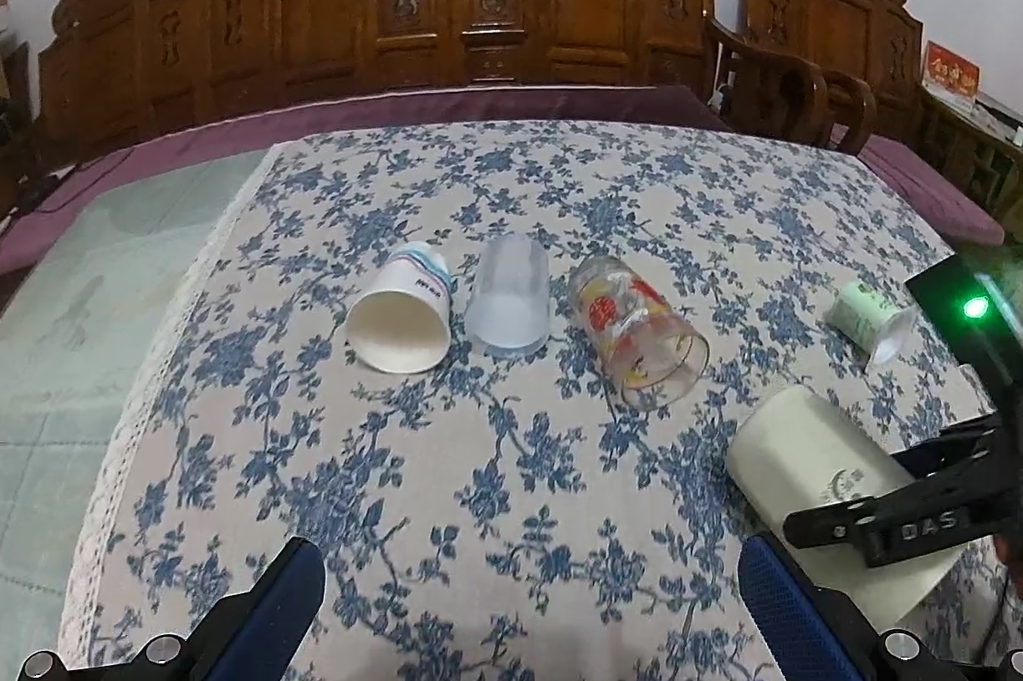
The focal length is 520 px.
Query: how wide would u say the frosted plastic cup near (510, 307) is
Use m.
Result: Something like 0.054 m.
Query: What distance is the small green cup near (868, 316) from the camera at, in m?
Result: It's about 0.360 m away.
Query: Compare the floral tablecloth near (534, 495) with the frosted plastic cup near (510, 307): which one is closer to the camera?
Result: That would be the floral tablecloth.
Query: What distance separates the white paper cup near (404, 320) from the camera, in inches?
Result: Roughly 13.0 in from the viewpoint.
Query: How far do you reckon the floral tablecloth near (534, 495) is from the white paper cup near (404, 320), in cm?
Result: 14.2 cm
